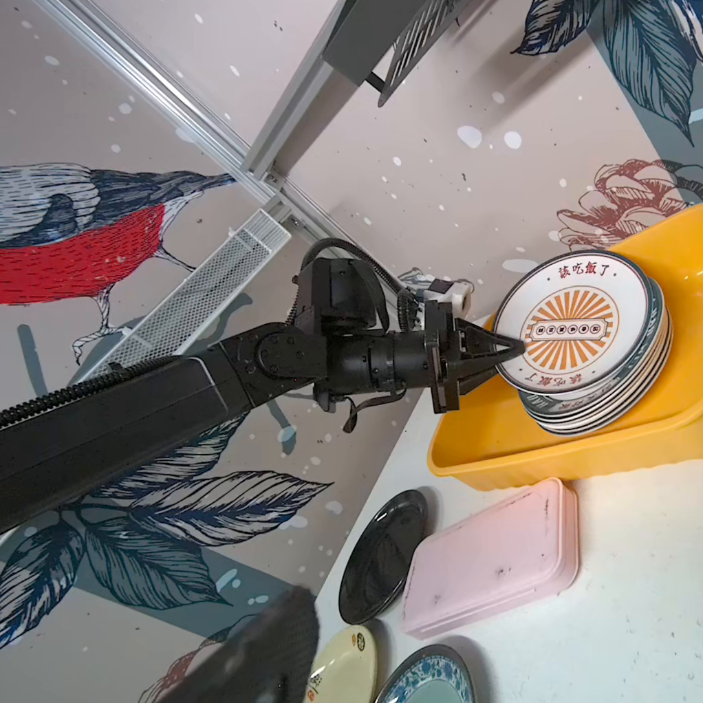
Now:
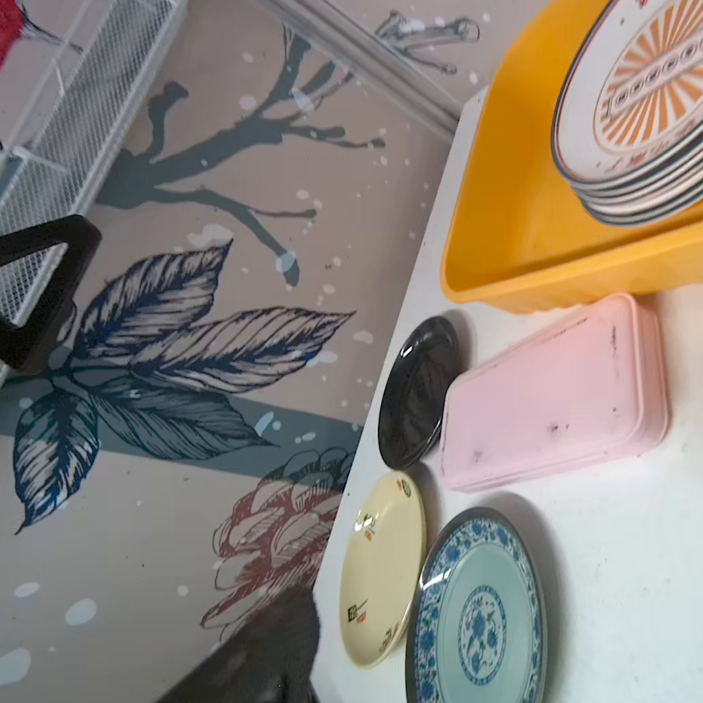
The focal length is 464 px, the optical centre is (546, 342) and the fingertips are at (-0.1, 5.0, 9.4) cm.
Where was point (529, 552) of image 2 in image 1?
[471, 678]
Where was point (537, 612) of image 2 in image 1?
out of view
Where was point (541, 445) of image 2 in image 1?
[488, 585]
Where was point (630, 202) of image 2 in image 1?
[562, 418]
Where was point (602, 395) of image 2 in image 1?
[536, 546]
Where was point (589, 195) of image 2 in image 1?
[535, 409]
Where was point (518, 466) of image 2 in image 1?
[469, 604]
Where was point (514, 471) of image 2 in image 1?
[466, 609]
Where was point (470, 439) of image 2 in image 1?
[432, 586]
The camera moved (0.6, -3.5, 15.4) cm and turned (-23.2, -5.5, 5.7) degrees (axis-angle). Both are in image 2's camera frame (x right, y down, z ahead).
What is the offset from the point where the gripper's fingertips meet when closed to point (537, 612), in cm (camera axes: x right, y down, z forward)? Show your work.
In image 1: out of view, so can't triangulate
Depth by eye ~ 27.5 cm
Right of the camera ~ -0.5 cm
Down from the camera ~ 15.0 cm
From the fingertips = (right, down, depth) - fingertips = (-0.5, 15.0, 27.5) - (-0.1, 5.0, 9.4) = (-0.4, 10.0, 18.1) cm
If I closed now, would that point be between the fingertips? no
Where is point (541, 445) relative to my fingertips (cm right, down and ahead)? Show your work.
In image 1: (488, 585)
Lens distortion: small, but non-square pixels can throw off triangulation
Depth by eye ~ 28.7 cm
Right of the camera ~ -0.3 cm
Down from the camera ~ 6.0 cm
From the fingertips = (right, down, depth) - fingertips = (-0.3, 6.0, 28.7) - (-0.1, 5.0, 9.4) = (-0.2, 1.0, 19.3) cm
If I closed now, would that point be between the fingertips? no
